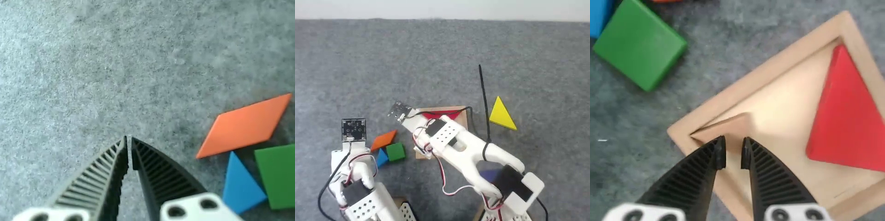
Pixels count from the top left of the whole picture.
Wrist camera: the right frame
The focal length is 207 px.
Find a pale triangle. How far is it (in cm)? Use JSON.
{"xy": [728, 126], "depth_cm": 13.4}
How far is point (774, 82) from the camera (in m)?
0.130
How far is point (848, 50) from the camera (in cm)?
12.0
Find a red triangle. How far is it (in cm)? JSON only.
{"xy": [848, 115], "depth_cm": 12.9}
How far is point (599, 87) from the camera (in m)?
0.127
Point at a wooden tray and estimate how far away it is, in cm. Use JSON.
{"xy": [774, 70], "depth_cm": 12.3}
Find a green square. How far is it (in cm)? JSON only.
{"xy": [638, 43], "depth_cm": 11.4}
